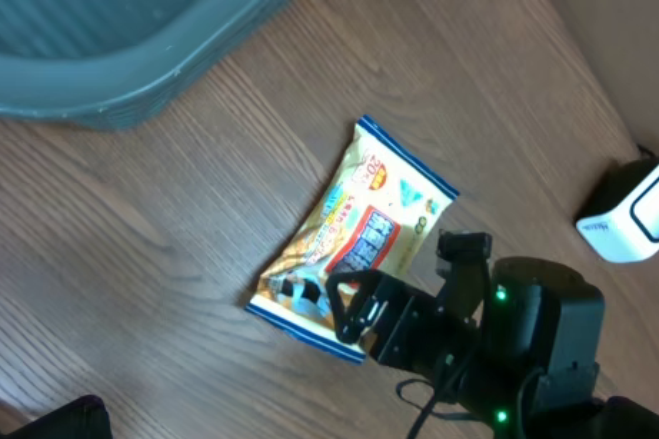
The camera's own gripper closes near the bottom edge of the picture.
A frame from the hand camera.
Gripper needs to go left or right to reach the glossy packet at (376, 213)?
Right.
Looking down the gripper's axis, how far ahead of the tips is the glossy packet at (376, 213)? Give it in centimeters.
36.3 centimeters.
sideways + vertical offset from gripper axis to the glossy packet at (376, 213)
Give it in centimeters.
Right 3.1 centimeters; down 9.0 centimeters.
